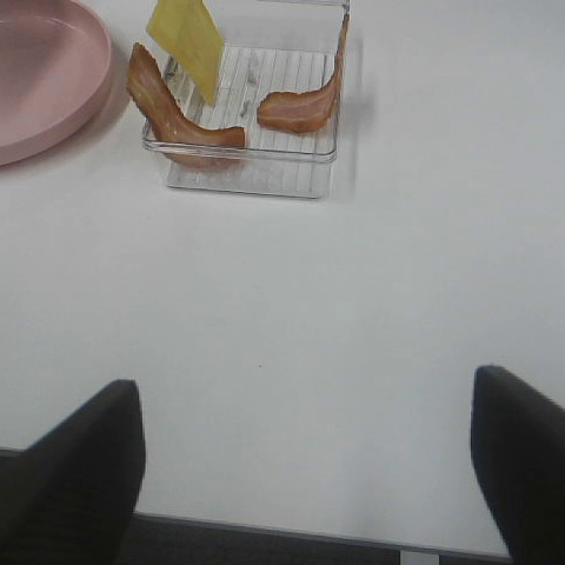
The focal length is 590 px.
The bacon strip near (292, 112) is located three hundred sixty-nine millimetres from the end effector's fingertips.
